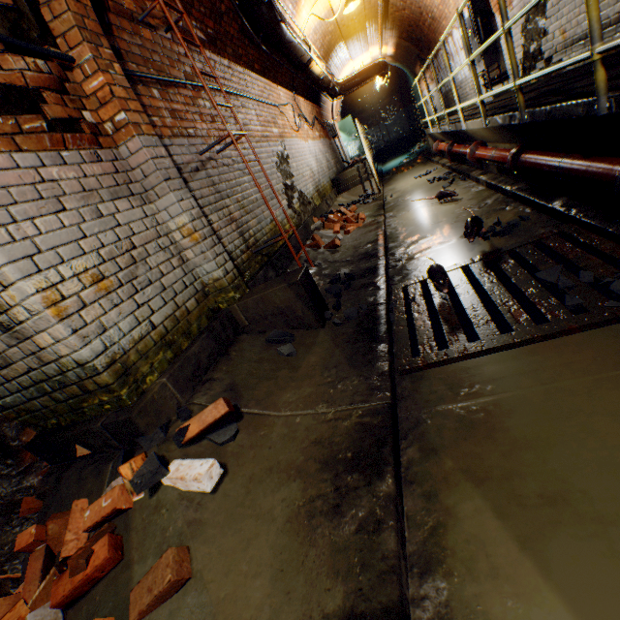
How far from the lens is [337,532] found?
1.28 metres

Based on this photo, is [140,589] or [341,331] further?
[341,331]

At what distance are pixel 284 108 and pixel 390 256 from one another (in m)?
5.61

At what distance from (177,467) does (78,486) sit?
0.90 meters

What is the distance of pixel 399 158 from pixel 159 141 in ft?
57.4

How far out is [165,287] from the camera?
2506mm

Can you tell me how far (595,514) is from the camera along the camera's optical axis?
3.51 ft

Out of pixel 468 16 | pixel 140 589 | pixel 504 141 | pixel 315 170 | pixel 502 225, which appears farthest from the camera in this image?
pixel 315 170

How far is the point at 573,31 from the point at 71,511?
7305 mm

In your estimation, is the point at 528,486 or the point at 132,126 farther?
the point at 132,126

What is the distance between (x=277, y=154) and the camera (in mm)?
6074

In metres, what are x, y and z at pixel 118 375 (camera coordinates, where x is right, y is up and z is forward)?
(-1.20, -0.41, 1.94)

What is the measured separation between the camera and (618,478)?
3.69 ft

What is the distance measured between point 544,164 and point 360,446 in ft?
10.6

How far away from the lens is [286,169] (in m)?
6.32

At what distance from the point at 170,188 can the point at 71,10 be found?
124 cm

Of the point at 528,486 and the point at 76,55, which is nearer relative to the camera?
the point at 528,486

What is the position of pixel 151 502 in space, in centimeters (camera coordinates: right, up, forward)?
(-84, -102, 165)

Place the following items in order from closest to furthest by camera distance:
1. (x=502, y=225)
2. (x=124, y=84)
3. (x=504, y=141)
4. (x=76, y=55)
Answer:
(x=76, y=55)
(x=124, y=84)
(x=502, y=225)
(x=504, y=141)

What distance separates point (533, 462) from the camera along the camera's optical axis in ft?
4.25

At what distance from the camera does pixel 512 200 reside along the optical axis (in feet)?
12.9

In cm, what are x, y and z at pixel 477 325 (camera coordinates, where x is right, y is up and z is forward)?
(116, -11, 215)

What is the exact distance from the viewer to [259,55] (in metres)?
6.02
